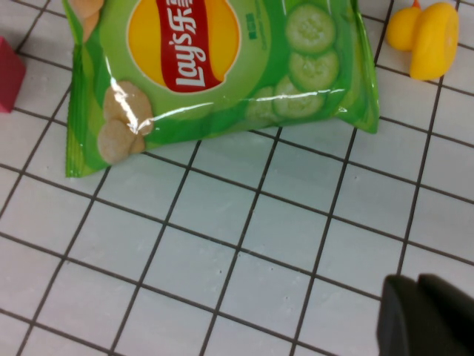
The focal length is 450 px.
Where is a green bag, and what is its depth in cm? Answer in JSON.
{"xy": [168, 70], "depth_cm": 25.6}
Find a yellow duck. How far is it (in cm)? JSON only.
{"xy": [428, 33], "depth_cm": 29.4}
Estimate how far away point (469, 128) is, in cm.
31.0
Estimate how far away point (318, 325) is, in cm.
26.3
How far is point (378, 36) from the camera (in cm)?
33.5
